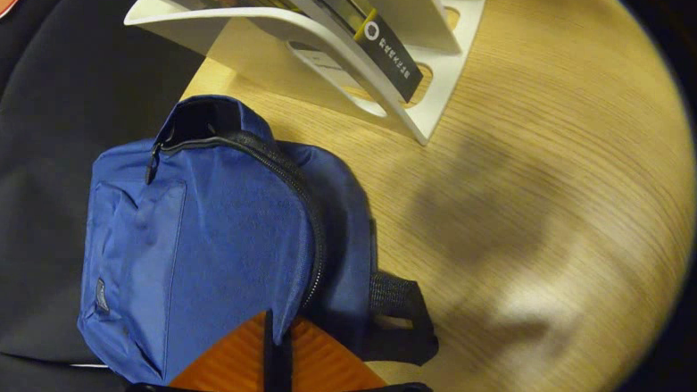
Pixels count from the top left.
Q1. How far back from the lens is the blue schoolbag near 216,229 in centimetres? Format: JSON
A1. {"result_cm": 19.5}

Q2. Tell me how far it is between the blue schoolbag near 216,229 and the white bookshelf near 430,24. [centimetres] Format: JSON
A2. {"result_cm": 23.8}

Q3. Now determine: the surface at 62,70 or the white bookshelf near 430,24, which is farther from the camera? Format: JSON
A3. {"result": "surface at 62,70"}

Q4. How far into the scene is the surface at 276,231, counting from the camera in centimetres? Format: JSON
A4. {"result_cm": 17.5}

Q5. Which is closer: the surface at 163,317, the surface at 55,82? Format: JSON
A5. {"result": "surface at 163,317"}

Q6. What's the depth of the surface at 146,75 in this frame in centimetres? Format: JSON
A6. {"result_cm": 36.5}

Q7. Give me the depth of the surface at 243,142. [centimetres] Format: JSON
A7. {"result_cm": 16.7}

